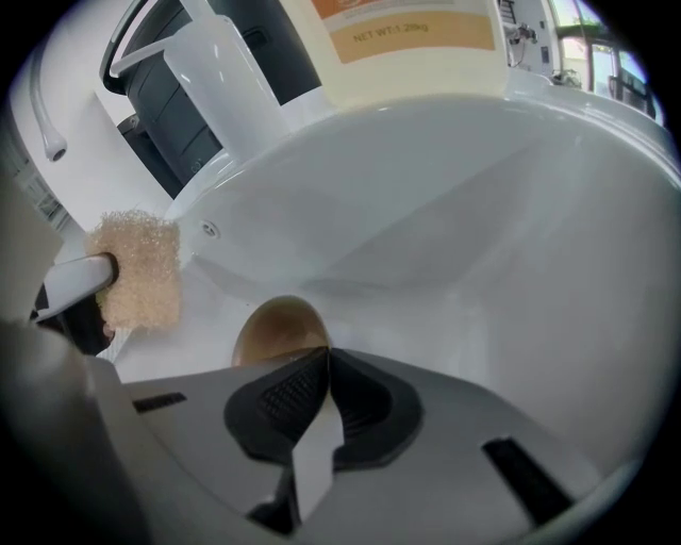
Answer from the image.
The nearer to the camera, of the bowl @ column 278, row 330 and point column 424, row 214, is point column 424, row 214.
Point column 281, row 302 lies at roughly 145 mm from the camera.
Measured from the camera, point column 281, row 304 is 145 mm away.
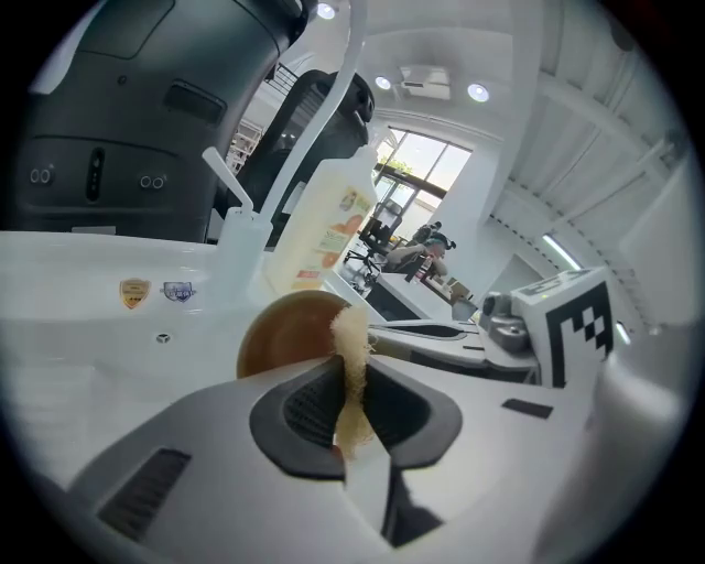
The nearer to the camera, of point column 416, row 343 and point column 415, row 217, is point column 416, row 343.
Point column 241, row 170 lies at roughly 489 mm from the camera.
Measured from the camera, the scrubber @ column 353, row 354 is 92 mm away.
